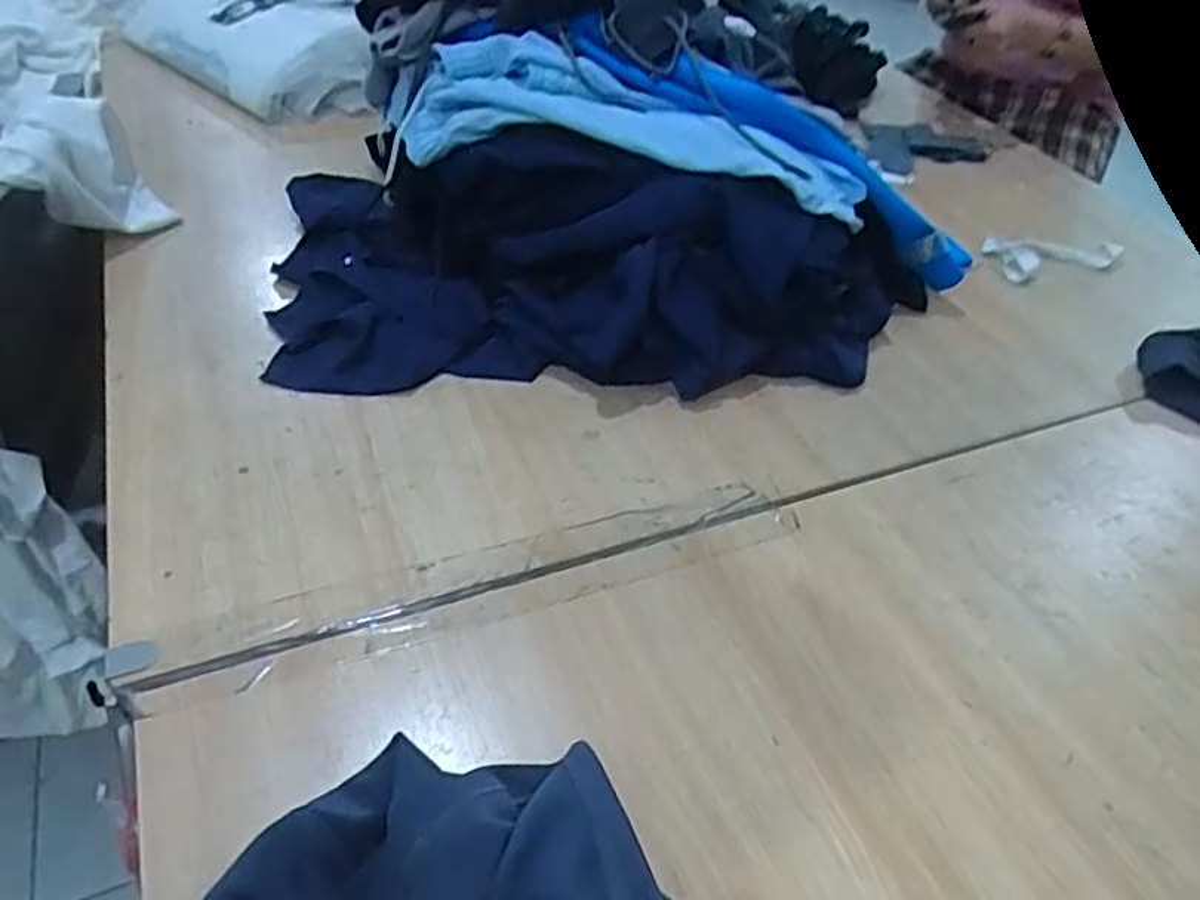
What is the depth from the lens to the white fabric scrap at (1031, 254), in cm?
93.0
